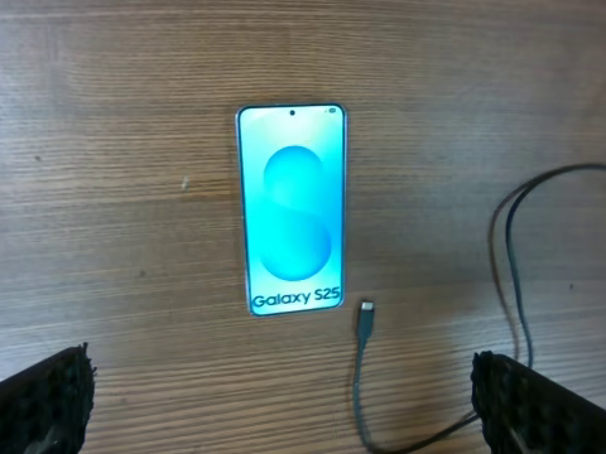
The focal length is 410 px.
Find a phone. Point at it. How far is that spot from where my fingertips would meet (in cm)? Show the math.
Where the fingertips would meet: at (287, 373), depth ≈ 9.5 cm
Phone: at (292, 136), depth ≈ 26.1 cm
Forward = object depth − fingertip depth = 26.1 − 9.5 = 16.6 cm
Right of the fingertips ≈ 0.2 cm
Down from the fingertips ≈ -9.2 cm
Distance = √(forward² + right² + down²) = √(16.6² + 0.2² + (-9.2)²) = 19.0 cm
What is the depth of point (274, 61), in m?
0.253
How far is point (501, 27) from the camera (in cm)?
27.7
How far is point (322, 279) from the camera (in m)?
0.295
